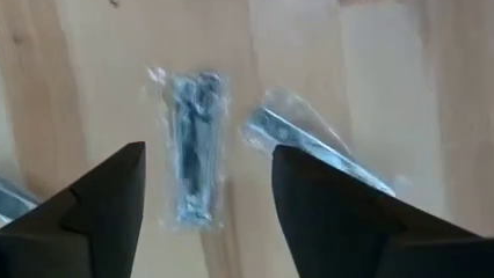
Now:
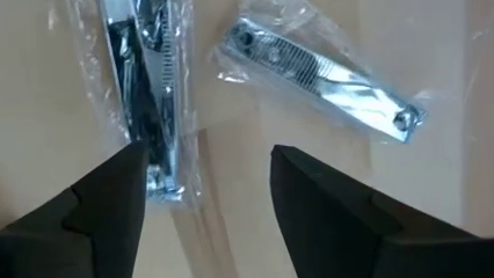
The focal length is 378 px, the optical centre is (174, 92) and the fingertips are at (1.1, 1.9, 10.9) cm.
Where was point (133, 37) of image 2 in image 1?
[191, 111]
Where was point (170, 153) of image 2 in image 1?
[203, 189]
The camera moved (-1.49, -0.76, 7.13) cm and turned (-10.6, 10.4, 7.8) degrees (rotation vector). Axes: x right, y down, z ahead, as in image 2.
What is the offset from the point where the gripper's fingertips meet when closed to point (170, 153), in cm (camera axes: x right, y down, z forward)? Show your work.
Match in image 1: (203, 189)
Lens distortion: small
Without the rotation = (203, 189) rotated by (10.6, -10.4, -7.8) degrees = (142, 117)
Shift in y = 117 - 153 = -36 px
Pixels from centre = 117 - 92 = 25 px
Depth = (focal length * move down - pixels from centre * move ahead) / shift = (378 * (-0.76) - 25 * 7.13) / (-36) = (-287.28 - 178.25) / (-36) = -465.53 / (-36) = 12.9 cm
Right of the camera = (x - centre x) * depth / focal length = (170 - 174) * 12.9 / 378 = -0.1 cm
Down from the camera = (y - centre y) * depth / focal length = (153 - 92) * 12.9 / 378 = 2.1 cm
From the fingertips = (right, down, depth) - fingertips = (-0.1, 2.1, 12.9) - (1.1, 1.9, 10.9) = (-1.2, 0.2, 2.0) cm
Between the fingers? no
